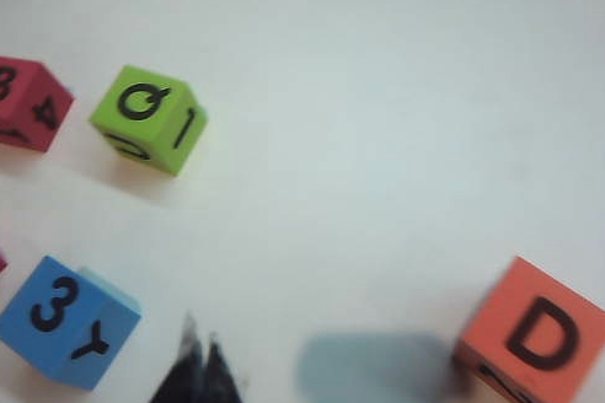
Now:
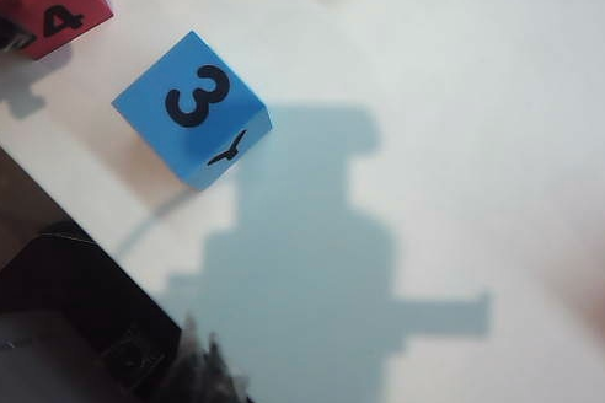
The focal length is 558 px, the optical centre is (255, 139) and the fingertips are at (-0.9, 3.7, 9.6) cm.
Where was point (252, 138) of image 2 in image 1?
[120, 329]
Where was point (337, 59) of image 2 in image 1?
[182, 245]
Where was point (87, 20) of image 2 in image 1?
out of view
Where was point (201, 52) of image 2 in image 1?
[54, 269]
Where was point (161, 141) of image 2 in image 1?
[30, 350]
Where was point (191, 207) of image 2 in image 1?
out of view
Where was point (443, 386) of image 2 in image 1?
out of view
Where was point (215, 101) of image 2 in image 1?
[68, 303]
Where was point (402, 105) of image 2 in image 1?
[235, 263]
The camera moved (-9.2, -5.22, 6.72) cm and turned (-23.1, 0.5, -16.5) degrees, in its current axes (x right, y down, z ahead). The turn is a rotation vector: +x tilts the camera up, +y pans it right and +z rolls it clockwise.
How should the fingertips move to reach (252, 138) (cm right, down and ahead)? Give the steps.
Match in image 1: (120, 329)
Lens distortion: small
With the camera's turn undone = (120, 329) rotated by (23.1, -0.5, 16.5) degrees = (105, 56)
Disparity in x = 105 − 252 = -147 px
Pixels from centre = 105 − 255 = -150 px
Depth = (focal length × move right − pixels from centre × move ahead) / disparity = (558 × (-9.2) − (-150) × 6.72) / (-147) = (-5133.6 − (-1008)) / (-147) = -4125.6 / (-147) = 28.1 cm
Right of the camera = (x − centre x) × depth / focal length = (252 − 255) × 28.1 / 558 = -0.2 cm
Down from the camera = (y − centre y) × depth / focal length = (138 − 139) × 28.1 / 558 = -0.1 cm
Offset = (right, down, depth) − fingertips = (-0.2, -0.1, 28.1) − (-0.9, 3.7, 9.6) = (0.7, -3.8, 18.5) cm
Between the fingers? no
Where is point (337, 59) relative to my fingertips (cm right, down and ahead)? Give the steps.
Match in image 1: (182, 245)
Lens distortion: small
With the camera's turn undone = (182, 245) rotated by (23.1, -0.5, 16.5) degrees = (181, -7)
Disparity in x = 181 − 337 = -156 px
Pixels from centre = 181 − 255 = -74 px
Depth = (focal length × move right − pixels from centre × move ahead) / disparity = (558 × (-9.2) − (-74) × 6.72) / (-156) = (-5133.6 − (-497.28)) / (-156) = -4636.32 / (-156) = 29.7 cm
Right of the camera = (x − centre x) × depth / focal length = (337 − 255) × 29.7 / 558 = 4.4 cm
Down from the camera = (y − centre y) × depth / focal length = (59 − 139) × 29.7 / 558 = -4.3 cm
Offset = (right, down, depth) − fingertips = (4.4, -4.3, 29.7) − (-0.9, 3.7, 9.6) = (5.3, -8.0, 20.1) cm
Between the fingers? no
